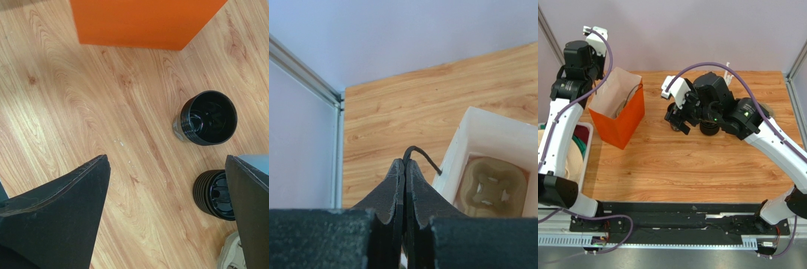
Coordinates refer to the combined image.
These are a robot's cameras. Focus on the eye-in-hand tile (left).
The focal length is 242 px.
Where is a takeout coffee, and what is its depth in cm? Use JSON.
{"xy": [208, 117], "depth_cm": 47.0}
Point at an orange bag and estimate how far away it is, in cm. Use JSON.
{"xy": [146, 22], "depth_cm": 40.9}
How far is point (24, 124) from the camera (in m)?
0.42
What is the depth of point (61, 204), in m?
0.09
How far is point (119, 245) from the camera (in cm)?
45.1
